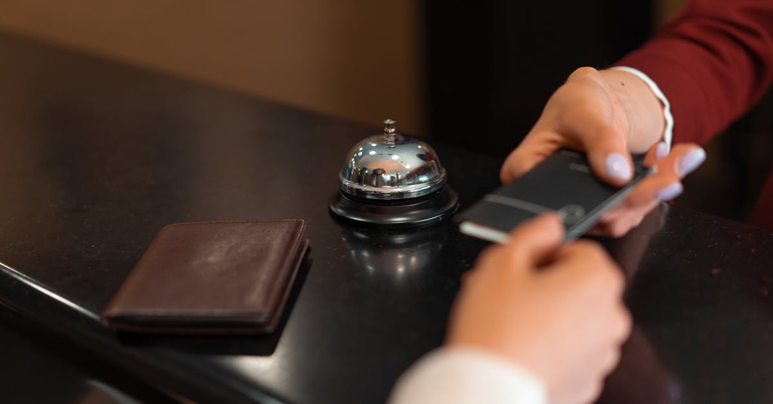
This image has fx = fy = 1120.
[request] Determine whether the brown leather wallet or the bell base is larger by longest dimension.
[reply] brown leather wallet
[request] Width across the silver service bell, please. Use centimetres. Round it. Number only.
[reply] 8
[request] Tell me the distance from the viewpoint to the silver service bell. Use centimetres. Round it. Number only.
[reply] 73
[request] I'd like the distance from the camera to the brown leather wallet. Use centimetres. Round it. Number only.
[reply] 64
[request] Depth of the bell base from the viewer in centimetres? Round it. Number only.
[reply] 74
